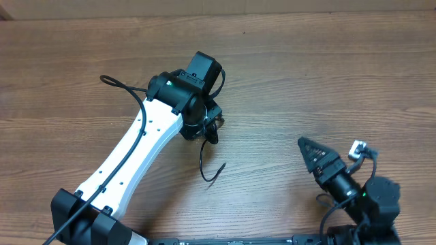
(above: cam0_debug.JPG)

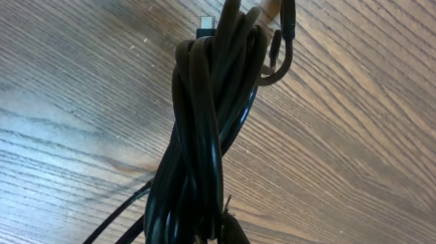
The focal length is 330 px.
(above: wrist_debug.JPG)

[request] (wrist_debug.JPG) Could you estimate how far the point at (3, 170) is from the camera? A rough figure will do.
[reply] 252 millimetres
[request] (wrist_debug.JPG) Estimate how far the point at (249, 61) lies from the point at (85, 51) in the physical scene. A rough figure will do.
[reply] 162 millimetres
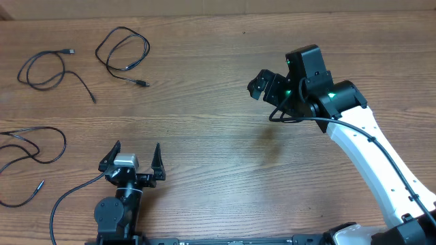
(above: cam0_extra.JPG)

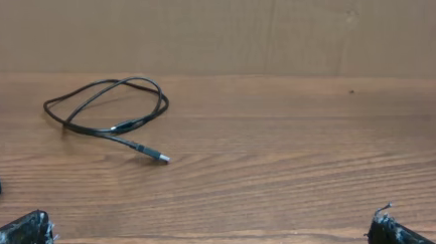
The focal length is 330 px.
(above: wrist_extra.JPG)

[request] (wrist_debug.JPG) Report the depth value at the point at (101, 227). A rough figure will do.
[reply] 291 millimetres
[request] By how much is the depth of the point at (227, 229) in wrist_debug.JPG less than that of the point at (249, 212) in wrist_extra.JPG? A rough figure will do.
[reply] 247 millimetres
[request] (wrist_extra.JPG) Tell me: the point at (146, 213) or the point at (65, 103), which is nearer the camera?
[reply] the point at (146, 213)
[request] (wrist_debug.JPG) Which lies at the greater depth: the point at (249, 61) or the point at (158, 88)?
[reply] the point at (158, 88)
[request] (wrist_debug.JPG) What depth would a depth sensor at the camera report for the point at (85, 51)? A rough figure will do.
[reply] 229 millimetres
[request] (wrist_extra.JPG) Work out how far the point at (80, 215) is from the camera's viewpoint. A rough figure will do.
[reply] 313 millimetres
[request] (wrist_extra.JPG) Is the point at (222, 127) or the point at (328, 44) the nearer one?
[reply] the point at (222, 127)
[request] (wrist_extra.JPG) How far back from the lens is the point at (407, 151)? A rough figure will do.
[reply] 434 millimetres
